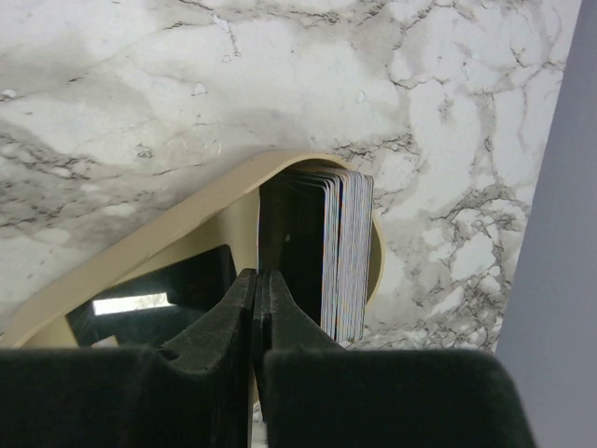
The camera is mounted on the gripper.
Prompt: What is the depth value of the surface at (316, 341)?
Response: Roughly 8.3 centimeters.

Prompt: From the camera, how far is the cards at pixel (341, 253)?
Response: Close to 19.3 centimeters.

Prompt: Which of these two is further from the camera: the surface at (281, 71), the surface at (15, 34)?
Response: That would be the surface at (281, 71).

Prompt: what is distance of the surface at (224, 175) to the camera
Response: The camera is 21.2 centimeters from the surface at (224, 175).

